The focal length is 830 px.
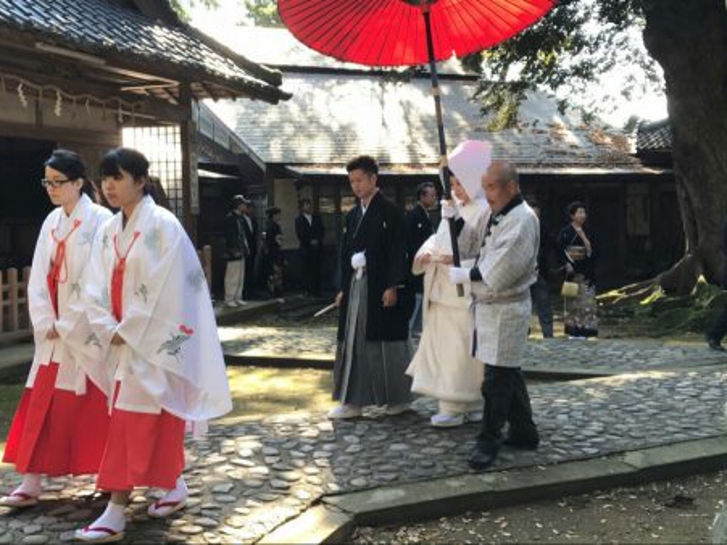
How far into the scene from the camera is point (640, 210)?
2121 cm

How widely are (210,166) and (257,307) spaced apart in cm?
598

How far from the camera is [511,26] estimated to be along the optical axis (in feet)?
17.6

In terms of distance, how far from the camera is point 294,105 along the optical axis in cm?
2102

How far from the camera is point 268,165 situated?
59.4ft

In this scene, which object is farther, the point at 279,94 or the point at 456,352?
the point at 279,94

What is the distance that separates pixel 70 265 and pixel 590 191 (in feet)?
59.7

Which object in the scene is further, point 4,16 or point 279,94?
point 279,94

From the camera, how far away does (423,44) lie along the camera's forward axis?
219 inches

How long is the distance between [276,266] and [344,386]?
11.3 m

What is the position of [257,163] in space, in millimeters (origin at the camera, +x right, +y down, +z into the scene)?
(-2337, -2389, 18096)

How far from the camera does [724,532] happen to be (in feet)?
9.88

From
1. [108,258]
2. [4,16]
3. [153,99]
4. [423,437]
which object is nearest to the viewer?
[108,258]

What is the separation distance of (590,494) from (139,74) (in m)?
8.95

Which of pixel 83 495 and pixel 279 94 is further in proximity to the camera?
pixel 279 94

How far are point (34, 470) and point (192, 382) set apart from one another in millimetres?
957

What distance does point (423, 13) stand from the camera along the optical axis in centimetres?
522

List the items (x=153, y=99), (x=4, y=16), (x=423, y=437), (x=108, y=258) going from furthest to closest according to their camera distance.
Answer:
(x=153, y=99) > (x=4, y=16) > (x=423, y=437) > (x=108, y=258)

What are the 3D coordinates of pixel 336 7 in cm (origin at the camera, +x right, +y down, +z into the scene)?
(-17, -167, 521)

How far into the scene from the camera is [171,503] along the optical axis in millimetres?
4036

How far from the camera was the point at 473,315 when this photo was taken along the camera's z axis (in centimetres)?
513

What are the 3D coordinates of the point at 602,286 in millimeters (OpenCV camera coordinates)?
(5935, 341, 20689)

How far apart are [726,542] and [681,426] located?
108 inches
